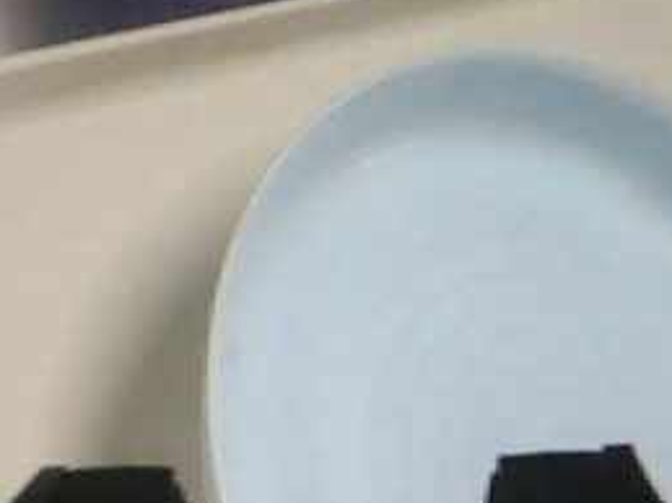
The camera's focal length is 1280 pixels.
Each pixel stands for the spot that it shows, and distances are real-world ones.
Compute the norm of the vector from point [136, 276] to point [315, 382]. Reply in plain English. About 3.9 centimetres apart.
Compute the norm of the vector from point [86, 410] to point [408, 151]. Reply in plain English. About 9.5 centimetres apart.
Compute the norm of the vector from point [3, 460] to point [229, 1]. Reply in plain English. About 12.5 centimetres apart.
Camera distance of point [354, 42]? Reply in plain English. Depth: 29.4 centimetres.
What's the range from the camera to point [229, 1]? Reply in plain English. Maybe 29.3 centimetres.
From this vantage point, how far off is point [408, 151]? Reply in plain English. The depth is 27.8 centimetres.
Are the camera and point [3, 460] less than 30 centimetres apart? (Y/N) Y
